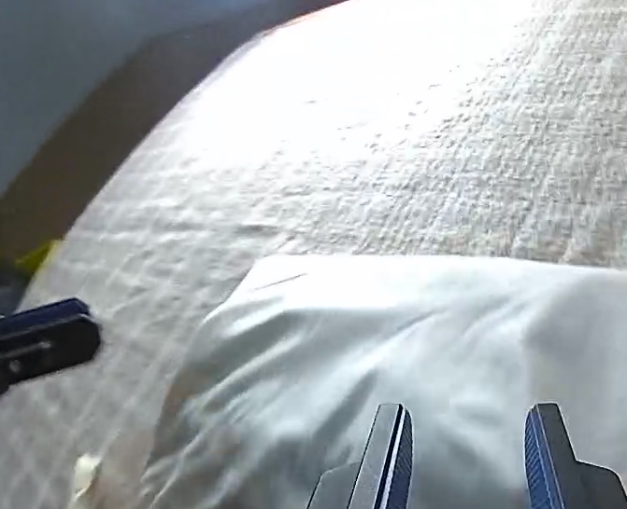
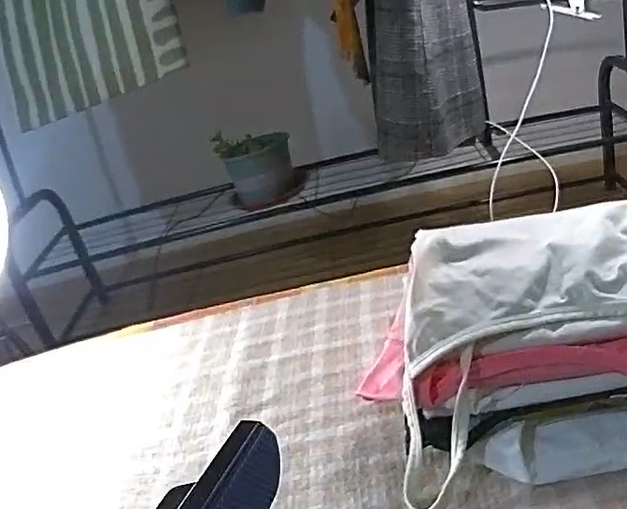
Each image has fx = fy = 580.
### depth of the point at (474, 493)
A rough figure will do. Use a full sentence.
The point at (474, 493) lies at roughly 36 cm from the camera.

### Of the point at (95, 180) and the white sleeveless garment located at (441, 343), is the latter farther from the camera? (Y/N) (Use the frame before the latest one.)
N

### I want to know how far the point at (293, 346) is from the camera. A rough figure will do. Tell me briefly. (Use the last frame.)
The depth of the point at (293, 346) is 58 cm.

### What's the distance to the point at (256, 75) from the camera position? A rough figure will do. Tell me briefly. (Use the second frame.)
The camera depth at the point at (256, 75) is 150 cm.

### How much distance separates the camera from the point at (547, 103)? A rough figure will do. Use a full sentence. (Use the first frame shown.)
From where the picture was taken, the point at (547, 103) is about 31 cm away.

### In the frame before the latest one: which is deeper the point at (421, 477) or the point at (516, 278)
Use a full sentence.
From the camera's viewpoint, the farther of the point at (421, 477) and the point at (516, 278) is the point at (516, 278).

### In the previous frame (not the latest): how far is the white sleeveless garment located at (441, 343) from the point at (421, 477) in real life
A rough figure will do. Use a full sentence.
As the crow flies, the point at (421, 477) to the white sleeveless garment located at (441, 343) is 5 cm.

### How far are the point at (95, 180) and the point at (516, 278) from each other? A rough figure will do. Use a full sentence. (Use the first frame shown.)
The 3D distance between the point at (95, 180) and the point at (516, 278) comes to 177 cm.

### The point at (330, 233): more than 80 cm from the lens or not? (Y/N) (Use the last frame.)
Y

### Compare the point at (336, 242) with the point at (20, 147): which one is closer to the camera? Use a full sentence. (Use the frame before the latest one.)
Looking at the point at (336, 242) and the point at (20, 147), what sits nearer the lens is the point at (336, 242).

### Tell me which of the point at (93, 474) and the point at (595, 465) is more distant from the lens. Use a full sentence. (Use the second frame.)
Of the point at (93, 474) and the point at (595, 465), the one farther from the camera is the point at (93, 474).

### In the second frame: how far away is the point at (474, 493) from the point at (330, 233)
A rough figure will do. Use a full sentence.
The 3D distance between the point at (330, 233) and the point at (474, 493) comes to 115 cm.

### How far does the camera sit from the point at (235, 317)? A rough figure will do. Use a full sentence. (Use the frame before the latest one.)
The estimated depth of the point at (235, 317) from the camera is 28 cm.

